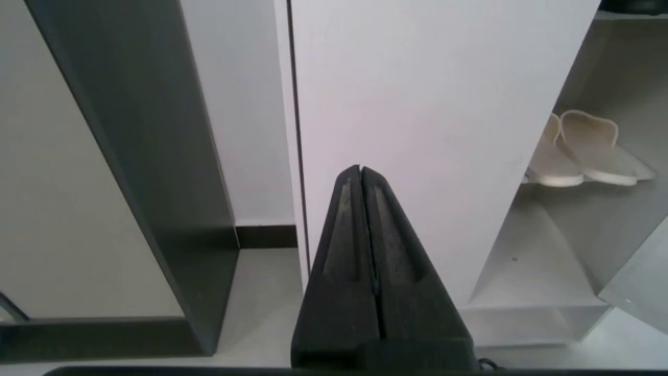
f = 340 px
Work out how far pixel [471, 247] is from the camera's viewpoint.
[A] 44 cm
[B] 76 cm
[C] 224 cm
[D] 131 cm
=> A
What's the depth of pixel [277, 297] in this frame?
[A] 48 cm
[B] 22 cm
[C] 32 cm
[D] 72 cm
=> D
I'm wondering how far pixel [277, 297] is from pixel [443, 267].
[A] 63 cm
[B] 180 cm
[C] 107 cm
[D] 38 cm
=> D
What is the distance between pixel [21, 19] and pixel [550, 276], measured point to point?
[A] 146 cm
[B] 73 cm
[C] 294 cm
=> B
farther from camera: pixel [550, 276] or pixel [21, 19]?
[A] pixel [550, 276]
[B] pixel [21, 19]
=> A
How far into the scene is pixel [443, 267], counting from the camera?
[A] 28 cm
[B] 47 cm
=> B
